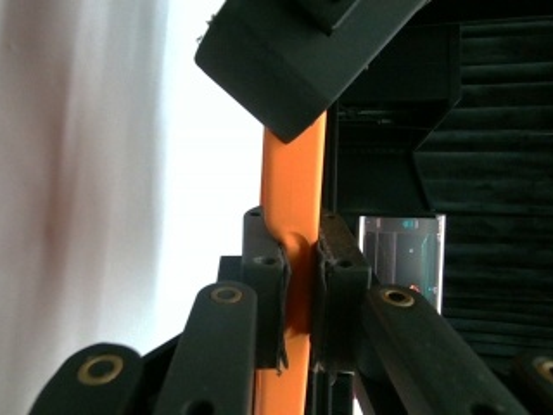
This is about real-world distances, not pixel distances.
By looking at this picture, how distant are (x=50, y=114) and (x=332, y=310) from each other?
0.370ft

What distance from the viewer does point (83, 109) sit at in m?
0.14

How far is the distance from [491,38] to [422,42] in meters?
0.59

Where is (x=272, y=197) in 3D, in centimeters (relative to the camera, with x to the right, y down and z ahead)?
(-0.1, -0.2, 8.1)

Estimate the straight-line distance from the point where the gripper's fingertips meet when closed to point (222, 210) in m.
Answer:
0.21

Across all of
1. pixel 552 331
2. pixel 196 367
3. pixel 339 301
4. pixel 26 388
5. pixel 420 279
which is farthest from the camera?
pixel 552 331

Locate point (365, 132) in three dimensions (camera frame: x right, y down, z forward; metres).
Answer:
(0.340, -0.290, 1.470)

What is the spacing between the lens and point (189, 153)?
9.72 inches

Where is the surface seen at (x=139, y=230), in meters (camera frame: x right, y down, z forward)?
(-0.069, 0.012, 0.183)

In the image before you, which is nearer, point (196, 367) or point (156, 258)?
point (196, 367)

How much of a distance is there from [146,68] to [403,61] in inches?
43.25

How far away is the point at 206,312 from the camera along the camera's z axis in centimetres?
6.3

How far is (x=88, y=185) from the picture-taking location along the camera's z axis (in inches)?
5.68

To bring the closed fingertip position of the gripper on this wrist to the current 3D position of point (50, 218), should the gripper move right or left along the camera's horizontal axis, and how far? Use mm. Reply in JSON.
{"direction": "left", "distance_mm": 79}

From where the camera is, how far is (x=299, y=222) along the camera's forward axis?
8.2cm

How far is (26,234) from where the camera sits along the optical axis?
11.4 centimetres

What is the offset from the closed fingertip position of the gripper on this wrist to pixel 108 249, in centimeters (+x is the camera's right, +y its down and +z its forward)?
(-7.4, 1.2, 4.5)

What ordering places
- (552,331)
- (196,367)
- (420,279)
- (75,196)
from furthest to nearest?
(552,331)
(420,279)
(75,196)
(196,367)

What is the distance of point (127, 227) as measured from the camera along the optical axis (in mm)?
173

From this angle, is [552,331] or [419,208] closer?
[419,208]

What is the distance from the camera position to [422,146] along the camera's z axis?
59.38 inches

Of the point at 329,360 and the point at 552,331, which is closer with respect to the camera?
the point at 329,360

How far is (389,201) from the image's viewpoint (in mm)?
1303

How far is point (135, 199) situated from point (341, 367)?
13.5cm

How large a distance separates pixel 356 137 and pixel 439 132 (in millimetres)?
325

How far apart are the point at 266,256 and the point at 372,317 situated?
0.02m

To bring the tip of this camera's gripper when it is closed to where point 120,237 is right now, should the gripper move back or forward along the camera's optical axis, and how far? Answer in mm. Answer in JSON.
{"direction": "forward", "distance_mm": 55}
